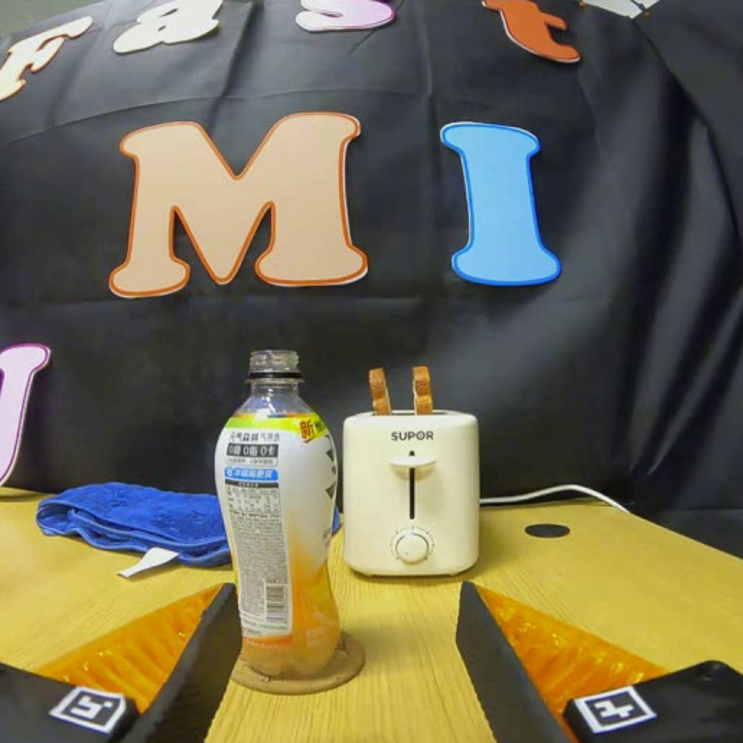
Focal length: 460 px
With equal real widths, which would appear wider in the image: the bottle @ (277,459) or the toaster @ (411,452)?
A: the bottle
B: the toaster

A: the bottle

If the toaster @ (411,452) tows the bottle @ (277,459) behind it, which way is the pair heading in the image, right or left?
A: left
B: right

B: right

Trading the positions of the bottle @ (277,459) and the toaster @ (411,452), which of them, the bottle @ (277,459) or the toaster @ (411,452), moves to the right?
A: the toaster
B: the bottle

B: the bottle

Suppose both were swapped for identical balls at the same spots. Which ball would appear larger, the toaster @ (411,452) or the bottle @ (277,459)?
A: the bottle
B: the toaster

A: the bottle

